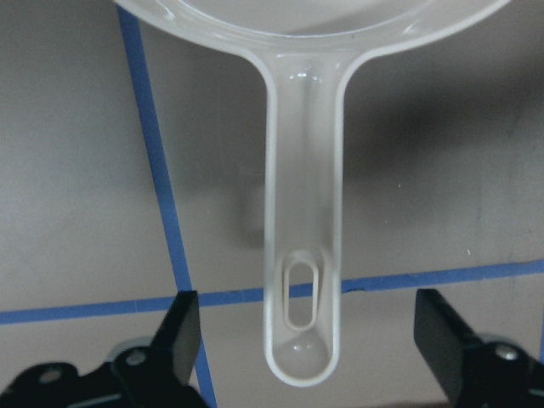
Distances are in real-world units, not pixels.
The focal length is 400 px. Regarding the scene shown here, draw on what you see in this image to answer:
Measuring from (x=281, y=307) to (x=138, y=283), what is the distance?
0.13 meters

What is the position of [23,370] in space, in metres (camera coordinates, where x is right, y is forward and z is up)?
(-0.179, 0.276, -0.117)

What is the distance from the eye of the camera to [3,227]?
24.4cm

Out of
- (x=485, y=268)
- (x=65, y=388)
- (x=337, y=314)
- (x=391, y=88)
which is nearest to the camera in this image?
(x=65, y=388)

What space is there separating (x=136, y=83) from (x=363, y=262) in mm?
170

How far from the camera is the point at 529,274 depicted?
0.25 meters

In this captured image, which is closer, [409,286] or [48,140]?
[48,140]

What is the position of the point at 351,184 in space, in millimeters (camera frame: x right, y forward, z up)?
(43, 235, 11)

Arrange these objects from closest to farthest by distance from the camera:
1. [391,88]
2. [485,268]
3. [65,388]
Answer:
1. [65,388]
2. [391,88]
3. [485,268]

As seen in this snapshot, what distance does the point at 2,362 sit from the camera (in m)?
0.27

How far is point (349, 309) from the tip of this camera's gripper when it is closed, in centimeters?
11.2

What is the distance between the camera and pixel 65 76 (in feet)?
0.71

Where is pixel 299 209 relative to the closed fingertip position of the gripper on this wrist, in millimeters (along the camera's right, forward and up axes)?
(-3, 13, 36)

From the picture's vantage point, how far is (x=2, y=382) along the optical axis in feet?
0.92

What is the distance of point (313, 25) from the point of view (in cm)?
20.5

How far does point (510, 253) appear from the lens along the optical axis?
24.8cm

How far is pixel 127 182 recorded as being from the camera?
0.23 metres

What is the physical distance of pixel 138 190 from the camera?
23.7 centimetres

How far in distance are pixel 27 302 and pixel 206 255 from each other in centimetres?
12.5

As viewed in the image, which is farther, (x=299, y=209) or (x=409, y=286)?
(x=409, y=286)

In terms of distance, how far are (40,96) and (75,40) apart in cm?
3.8

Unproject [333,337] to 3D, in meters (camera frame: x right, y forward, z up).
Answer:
(0.022, 0.157, -0.053)

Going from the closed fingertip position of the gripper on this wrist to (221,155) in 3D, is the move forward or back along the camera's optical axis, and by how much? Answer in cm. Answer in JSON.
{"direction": "forward", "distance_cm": 7.1}

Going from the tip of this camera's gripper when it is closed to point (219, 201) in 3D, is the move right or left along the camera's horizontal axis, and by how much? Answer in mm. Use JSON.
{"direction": "left", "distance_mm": 47}

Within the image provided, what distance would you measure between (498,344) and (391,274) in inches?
6.03

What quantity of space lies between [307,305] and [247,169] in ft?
0.32
